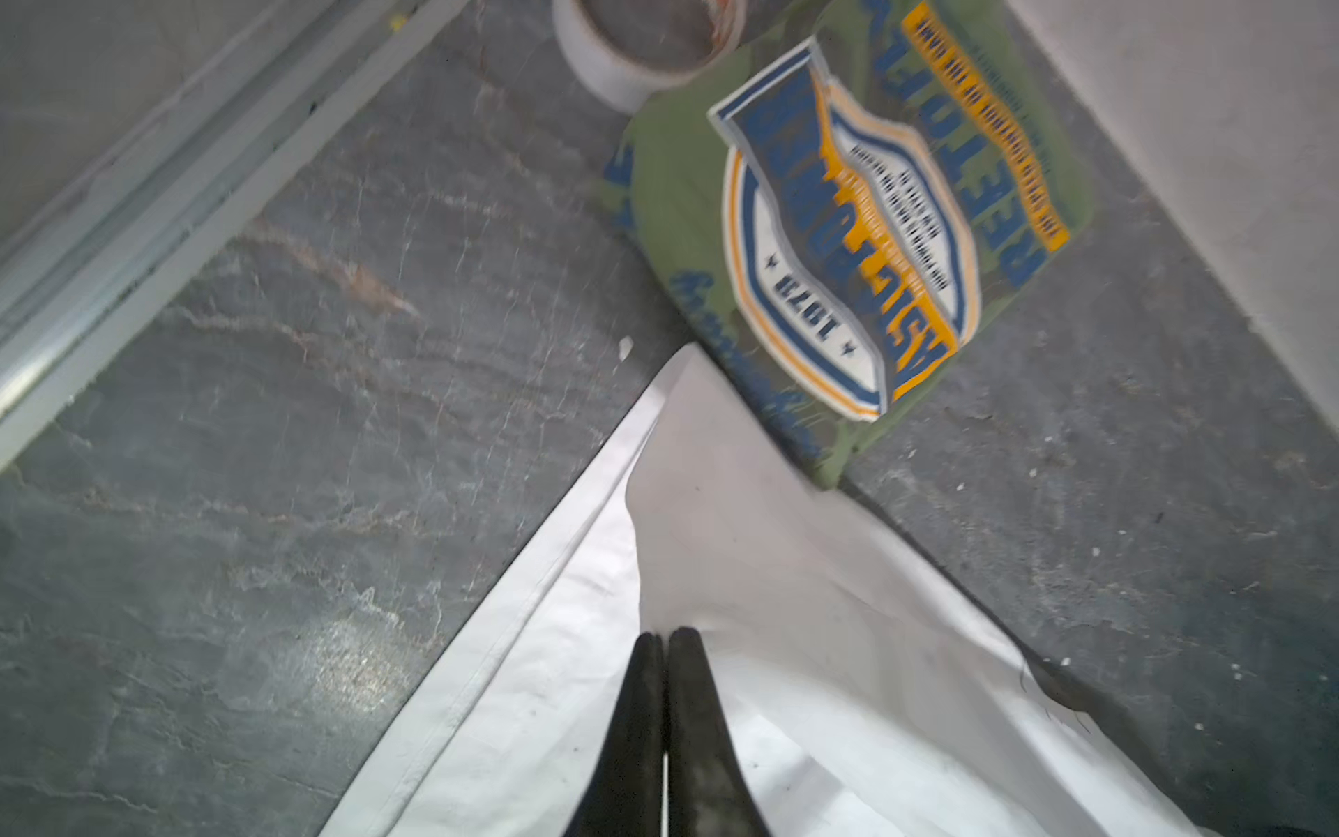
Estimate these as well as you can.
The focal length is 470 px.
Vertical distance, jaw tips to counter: 5.2 inches.
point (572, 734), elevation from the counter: 0.0 inches.
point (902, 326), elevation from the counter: 1.5 inches.
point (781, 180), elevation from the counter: 1.6 inches.
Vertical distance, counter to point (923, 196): 1.6 inches.
